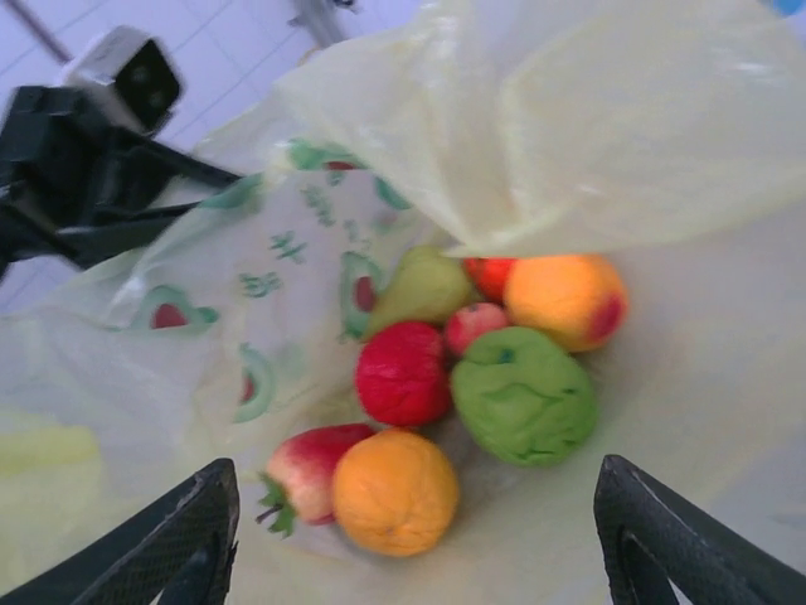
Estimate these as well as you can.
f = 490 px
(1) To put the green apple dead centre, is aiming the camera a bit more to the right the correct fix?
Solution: yes
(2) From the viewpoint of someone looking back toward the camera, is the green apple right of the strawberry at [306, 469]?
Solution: no
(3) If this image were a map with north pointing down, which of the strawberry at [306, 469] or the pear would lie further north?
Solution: the strawberry
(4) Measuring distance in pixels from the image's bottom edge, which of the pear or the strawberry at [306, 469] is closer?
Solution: the strawberry
